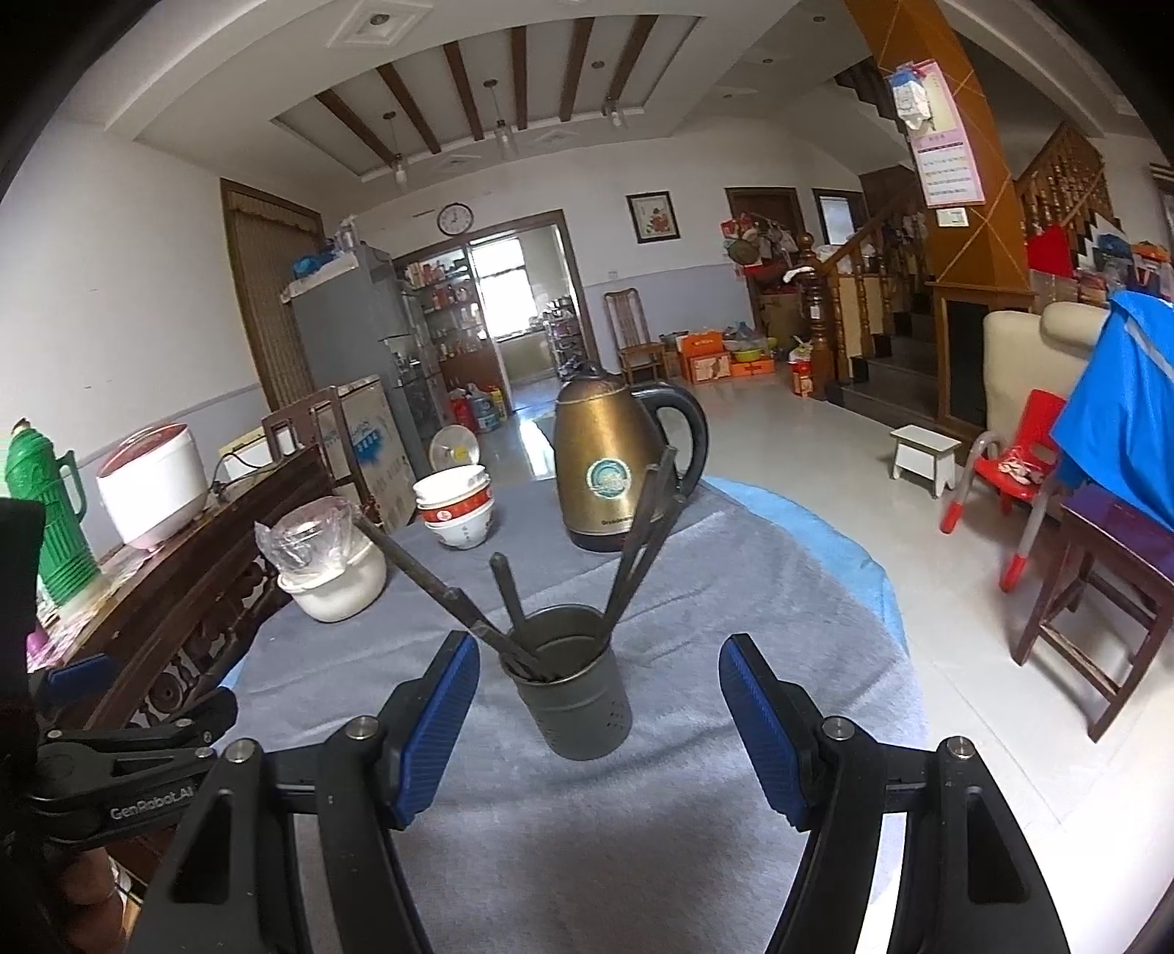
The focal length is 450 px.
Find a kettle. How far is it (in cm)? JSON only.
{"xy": [609, 435], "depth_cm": 53.3}
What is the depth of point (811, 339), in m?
2.808
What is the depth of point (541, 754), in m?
0.325
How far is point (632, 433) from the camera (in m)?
0.540
